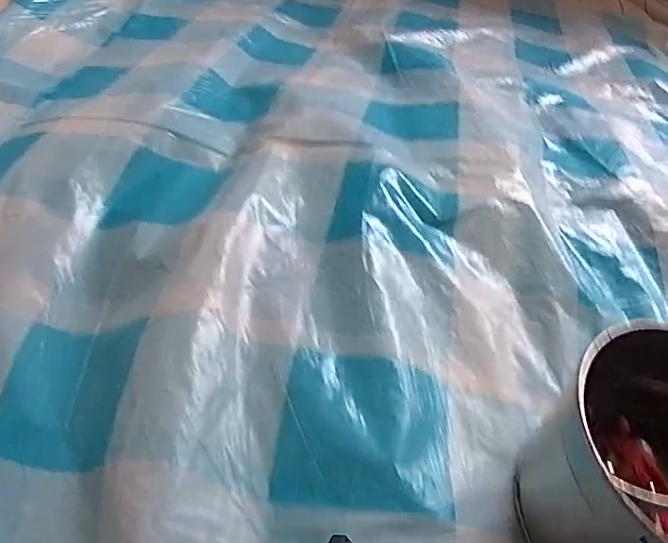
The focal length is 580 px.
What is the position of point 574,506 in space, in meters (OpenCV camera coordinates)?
(0.064, 0.063, 0.138)

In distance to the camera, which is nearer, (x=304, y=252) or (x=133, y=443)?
(x=133, y=443)

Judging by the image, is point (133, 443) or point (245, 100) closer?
point (133, 443)

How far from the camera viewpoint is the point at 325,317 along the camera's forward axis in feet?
0.683

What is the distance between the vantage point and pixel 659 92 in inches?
17.81

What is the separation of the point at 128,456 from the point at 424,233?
0.493ft

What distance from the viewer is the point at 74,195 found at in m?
0.249

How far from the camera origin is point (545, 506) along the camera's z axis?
0.496 feet

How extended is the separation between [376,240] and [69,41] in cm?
30.6

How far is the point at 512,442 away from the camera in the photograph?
184 mm

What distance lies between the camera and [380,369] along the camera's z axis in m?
0.193

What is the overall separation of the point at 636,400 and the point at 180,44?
14.89 inches

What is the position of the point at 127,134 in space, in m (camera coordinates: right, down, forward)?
(-0.110, -0.074, 0.287)

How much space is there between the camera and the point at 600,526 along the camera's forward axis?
12.9 centimetres

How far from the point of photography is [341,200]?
0.256 meters

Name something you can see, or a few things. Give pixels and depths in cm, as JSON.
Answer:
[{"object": "round metal tin", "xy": [557, 514], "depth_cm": 14.5}]

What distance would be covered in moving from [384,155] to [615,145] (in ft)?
0.543
